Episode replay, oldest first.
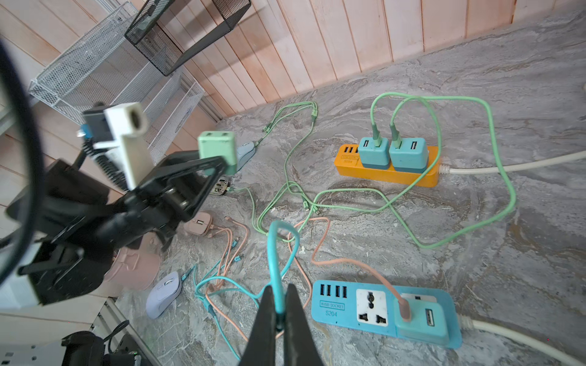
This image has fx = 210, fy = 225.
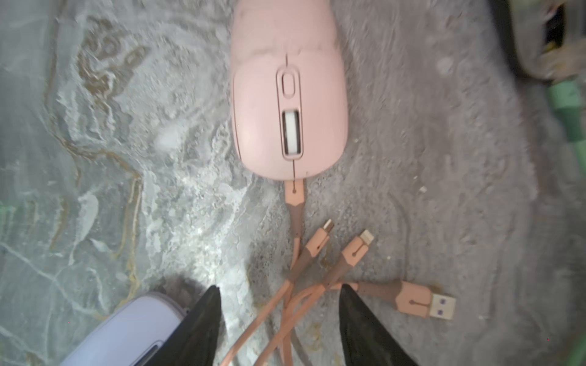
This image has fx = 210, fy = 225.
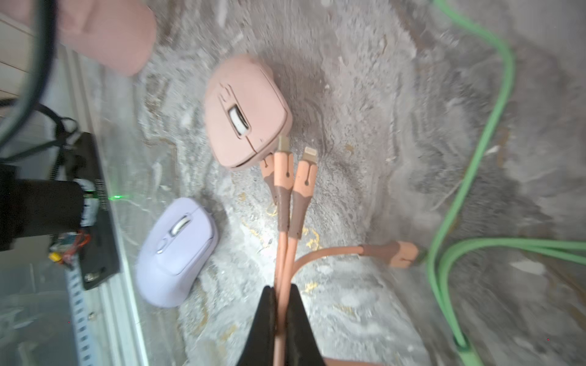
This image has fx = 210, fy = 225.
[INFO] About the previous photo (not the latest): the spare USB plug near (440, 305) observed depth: 11 centimeters
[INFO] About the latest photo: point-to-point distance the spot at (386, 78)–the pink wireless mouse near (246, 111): 10 centimeters
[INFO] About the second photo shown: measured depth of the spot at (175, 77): 13 centimeters
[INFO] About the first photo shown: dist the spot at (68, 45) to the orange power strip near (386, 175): 89 centimeters
